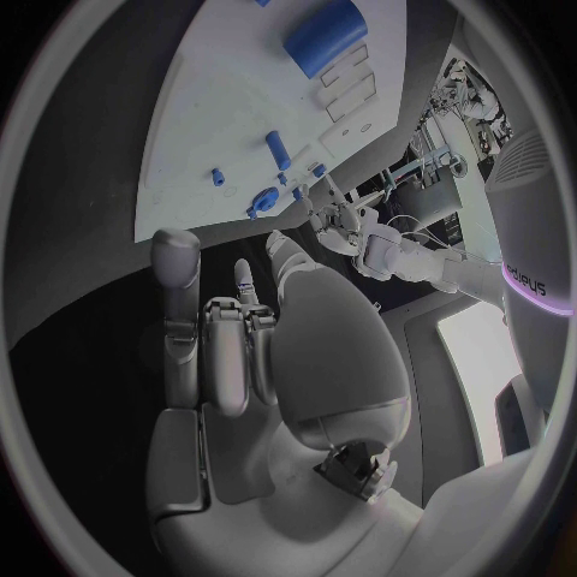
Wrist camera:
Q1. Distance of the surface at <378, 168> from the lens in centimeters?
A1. ~51.5 centimeters

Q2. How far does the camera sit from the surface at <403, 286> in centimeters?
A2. ~244.2 centimeters

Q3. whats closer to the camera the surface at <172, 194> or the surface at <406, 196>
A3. The surface at <172, 194>

